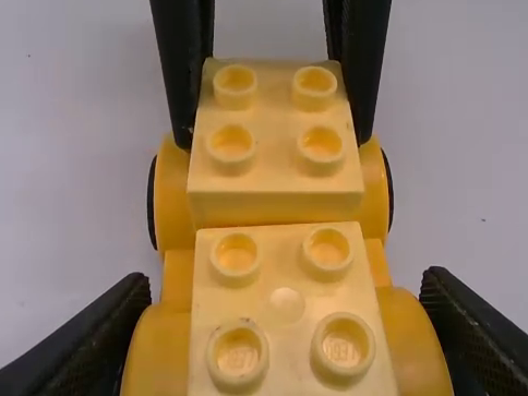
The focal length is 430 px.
Tell me whether the fenders seen at (157,361) is left or right of the end effector. left
lateral/vertical alignment correction for the end pale block seen at (273,114) left by 0.1 inches, up by 1.4 inches
